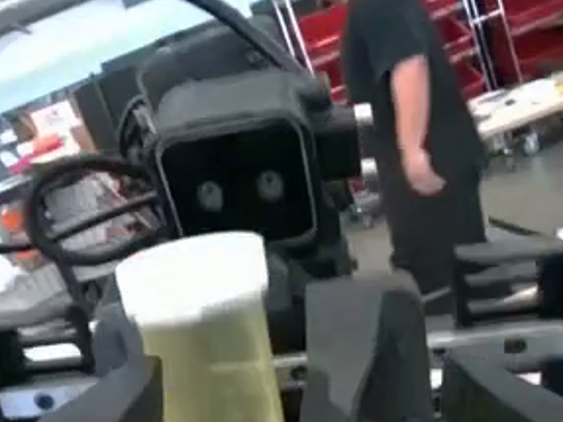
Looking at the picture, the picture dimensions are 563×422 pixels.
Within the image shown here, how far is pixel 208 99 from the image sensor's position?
20.5 centimetres

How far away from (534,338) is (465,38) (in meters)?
4.86

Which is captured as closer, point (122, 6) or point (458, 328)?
point (458, 328)

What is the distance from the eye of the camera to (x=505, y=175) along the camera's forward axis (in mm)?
4540

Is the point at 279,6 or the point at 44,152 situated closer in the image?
the point at 44,152

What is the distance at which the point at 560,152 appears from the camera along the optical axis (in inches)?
180.51

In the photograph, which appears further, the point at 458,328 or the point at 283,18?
the point at 283,18

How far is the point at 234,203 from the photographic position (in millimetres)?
201

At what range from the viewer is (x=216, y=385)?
113 millimetres

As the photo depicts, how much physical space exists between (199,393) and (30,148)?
3513mm

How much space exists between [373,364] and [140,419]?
0.08 meters

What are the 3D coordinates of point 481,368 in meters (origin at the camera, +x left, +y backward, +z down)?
(-0.031, -0.098, 0.024)

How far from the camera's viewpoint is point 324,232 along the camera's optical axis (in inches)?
8.11

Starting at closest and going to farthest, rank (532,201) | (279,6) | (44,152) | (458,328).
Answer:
(458,328)
(44,152)
(532,201)
(279,6)

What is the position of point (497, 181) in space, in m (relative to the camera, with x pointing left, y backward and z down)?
(-1.464, -4.467, -0.190)

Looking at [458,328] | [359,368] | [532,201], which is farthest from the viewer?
[532,201]

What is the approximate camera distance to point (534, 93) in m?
2.82

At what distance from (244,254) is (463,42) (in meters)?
4.92

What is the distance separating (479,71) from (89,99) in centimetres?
283.9

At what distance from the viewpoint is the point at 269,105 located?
0.625 feet

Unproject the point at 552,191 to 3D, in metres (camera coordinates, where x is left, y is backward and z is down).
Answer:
(-1.594, -3.881, -0.107)

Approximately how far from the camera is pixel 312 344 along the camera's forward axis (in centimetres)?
15.5

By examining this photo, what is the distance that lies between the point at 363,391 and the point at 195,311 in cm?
5.0
